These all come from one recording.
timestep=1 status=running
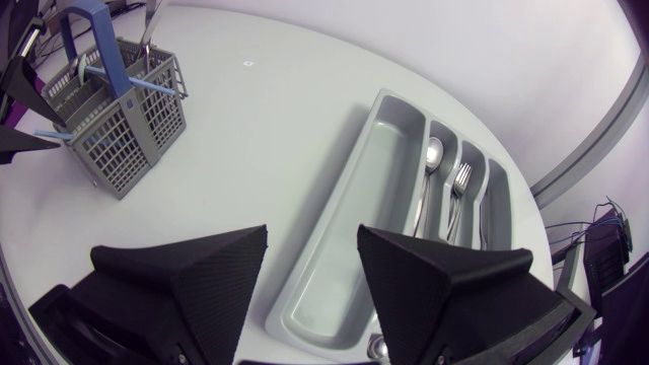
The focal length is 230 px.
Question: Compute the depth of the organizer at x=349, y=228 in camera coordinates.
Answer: 0.257 m

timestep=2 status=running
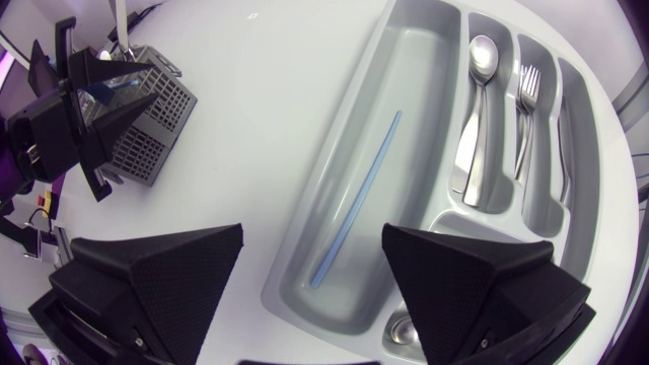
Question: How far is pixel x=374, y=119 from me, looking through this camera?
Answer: 0.212 m

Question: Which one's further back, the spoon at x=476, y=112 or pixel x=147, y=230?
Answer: pixel x=147, y=230

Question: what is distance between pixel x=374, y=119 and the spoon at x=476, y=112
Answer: 0.108 m

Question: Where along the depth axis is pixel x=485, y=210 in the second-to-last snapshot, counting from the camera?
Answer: 0.317 m

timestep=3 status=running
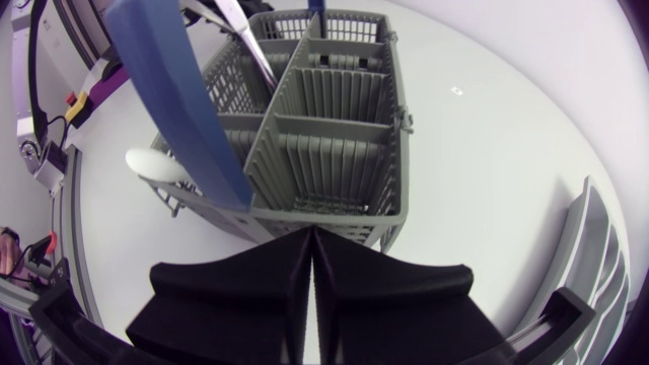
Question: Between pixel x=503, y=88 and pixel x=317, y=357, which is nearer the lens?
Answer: pixel x=317, y=357

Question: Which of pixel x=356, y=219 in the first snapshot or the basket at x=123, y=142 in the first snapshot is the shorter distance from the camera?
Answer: the basket at x=123, y=142 in the first snapshot

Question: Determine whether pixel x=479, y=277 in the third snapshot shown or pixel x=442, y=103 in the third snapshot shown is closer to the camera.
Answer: pixel x=479, y=277 in the third snapshot shown

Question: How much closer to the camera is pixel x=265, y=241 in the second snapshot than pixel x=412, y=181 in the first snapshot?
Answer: 0.059 m

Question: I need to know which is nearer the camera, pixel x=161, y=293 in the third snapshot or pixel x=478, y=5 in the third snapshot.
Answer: pixel x=161, y=293 in the third snapshot

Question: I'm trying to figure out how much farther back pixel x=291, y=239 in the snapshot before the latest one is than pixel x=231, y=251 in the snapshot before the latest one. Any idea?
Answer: 0.072 m

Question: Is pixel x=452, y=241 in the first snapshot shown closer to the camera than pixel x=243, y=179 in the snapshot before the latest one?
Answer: no

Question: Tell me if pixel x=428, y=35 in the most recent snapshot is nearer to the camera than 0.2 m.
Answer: no

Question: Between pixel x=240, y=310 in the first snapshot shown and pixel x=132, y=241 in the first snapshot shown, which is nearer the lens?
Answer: pixel x=240, y=310 in the first snapshot shown

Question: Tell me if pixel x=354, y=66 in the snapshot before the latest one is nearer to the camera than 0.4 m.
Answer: yes

